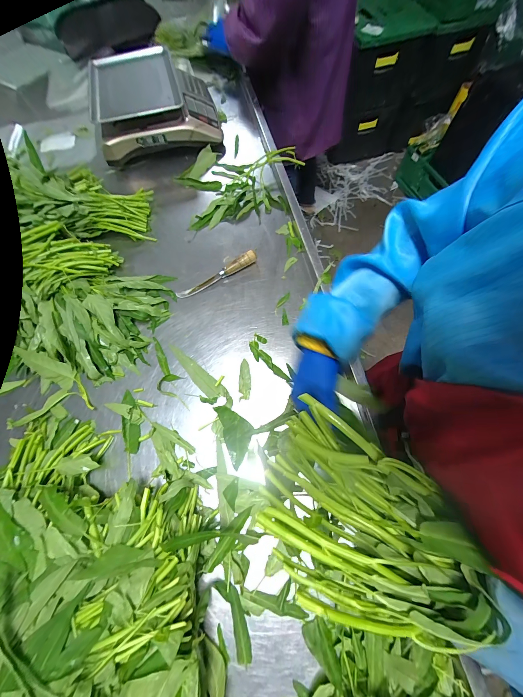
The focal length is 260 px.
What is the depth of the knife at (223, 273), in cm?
58.9
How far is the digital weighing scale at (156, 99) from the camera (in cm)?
74.5
